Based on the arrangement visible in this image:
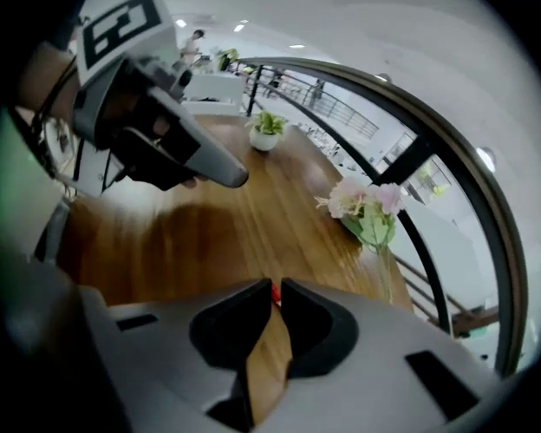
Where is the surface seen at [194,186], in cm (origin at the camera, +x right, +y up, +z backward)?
(-8.6, 3.4, -13.3)

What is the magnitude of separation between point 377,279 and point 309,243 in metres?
0.155

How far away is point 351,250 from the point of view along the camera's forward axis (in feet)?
0.646

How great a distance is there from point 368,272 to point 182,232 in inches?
11.46

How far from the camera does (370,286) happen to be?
169 mm

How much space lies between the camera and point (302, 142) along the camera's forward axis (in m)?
0.365

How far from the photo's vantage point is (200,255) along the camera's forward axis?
0.134 metres

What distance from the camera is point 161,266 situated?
113mm

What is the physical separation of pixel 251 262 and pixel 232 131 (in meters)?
0.318

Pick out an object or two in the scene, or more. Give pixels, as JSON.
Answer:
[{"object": "marker", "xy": [273, 293]}]

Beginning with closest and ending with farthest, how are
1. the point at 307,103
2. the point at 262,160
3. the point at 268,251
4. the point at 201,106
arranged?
1. the point at 268,251
2. the point at 262,160
3. the point at 201,106
4. the point at 307,103

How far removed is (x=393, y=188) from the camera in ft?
0.503

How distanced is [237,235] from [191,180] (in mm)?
83

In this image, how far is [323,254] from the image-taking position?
7.03 inches

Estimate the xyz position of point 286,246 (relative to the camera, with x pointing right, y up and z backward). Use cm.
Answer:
(2.1, -4.0, -17.0)

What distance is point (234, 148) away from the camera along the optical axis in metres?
0.253

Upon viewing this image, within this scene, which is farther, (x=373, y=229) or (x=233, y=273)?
(x=373, y=229)

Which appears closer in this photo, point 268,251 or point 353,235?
point 268,251
